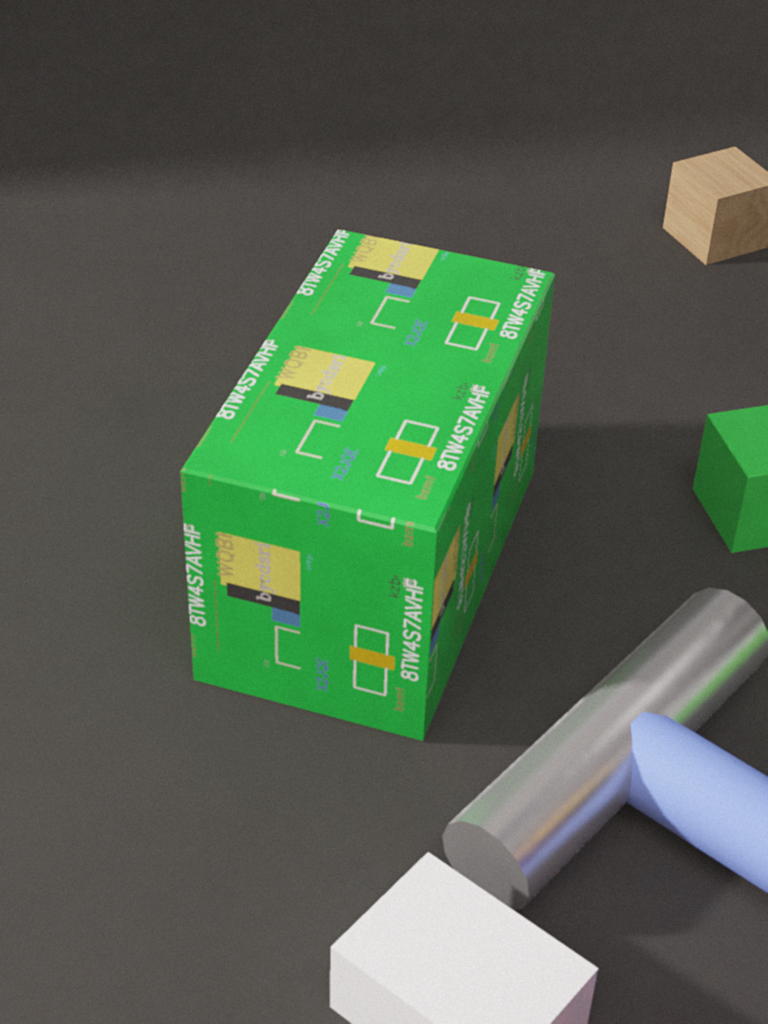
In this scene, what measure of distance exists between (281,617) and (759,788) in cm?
12.9

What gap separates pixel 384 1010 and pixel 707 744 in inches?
4.32

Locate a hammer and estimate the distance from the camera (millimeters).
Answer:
(630, 761), 439 millimeters

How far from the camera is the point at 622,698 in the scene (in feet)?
1.471

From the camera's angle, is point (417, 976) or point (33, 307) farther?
point (33, 307)

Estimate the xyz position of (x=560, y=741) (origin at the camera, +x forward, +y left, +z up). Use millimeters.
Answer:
(438, -45, -58)

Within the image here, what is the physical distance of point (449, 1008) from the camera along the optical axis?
381 mm

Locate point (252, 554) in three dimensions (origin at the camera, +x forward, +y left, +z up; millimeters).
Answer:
(444, 34, -11)

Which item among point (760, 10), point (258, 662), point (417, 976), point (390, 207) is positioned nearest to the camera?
point (417, 976)

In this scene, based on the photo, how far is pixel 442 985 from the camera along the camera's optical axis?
38.5 cm

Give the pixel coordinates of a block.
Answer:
(718,205)

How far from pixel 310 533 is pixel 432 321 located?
8.4cm

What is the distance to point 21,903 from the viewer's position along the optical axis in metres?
0.427

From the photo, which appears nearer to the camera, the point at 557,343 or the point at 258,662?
the point at 258,662

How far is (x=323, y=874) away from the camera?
0.436 m

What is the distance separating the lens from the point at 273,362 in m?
0.467

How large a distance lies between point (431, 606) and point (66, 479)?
16.2 cm

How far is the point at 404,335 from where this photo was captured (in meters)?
0.478

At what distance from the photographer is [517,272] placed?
19.81 inches
